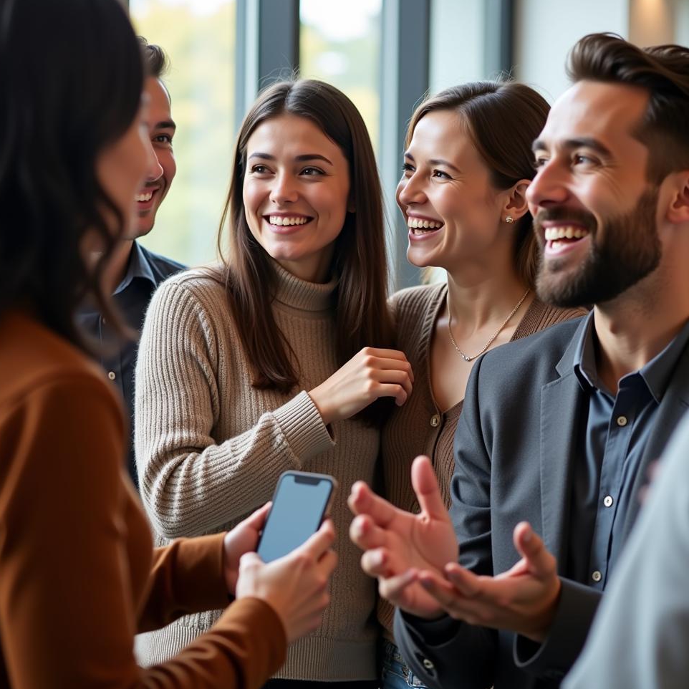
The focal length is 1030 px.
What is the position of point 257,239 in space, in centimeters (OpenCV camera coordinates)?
(-20, -24, 236)

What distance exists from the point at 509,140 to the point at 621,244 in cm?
74

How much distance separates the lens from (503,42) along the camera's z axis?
5381 millimetres

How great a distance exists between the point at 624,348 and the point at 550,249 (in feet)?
0.71

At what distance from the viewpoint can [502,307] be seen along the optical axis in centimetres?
242

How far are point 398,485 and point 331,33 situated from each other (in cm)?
253

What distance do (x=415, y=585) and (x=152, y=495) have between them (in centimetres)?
71

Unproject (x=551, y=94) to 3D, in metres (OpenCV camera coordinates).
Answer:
(1.08, -1.30, 5.36)

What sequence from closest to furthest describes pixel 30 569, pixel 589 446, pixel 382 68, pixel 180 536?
pixel 30 569
pixel 589 446
pixel 180 536
pixel 382 68

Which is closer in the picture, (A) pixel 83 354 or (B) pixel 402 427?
(A) pixel 83 354

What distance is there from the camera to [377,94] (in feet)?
15.2

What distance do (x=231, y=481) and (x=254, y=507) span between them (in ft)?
0.37

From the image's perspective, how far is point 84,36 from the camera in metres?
1.09

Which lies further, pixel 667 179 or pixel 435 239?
pixel 435 239

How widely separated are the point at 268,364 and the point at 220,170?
6.54 feet

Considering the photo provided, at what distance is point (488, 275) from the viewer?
2440mm

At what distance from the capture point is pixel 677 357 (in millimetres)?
1707

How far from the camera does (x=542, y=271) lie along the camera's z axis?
185 centimetres

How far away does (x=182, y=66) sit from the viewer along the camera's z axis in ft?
12.5

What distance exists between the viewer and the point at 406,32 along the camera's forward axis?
4.53m

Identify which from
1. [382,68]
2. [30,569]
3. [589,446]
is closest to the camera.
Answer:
[30,569]

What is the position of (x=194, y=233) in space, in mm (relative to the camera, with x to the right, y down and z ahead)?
(-579, -430, 3984)

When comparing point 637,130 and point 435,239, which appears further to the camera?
point 435,239
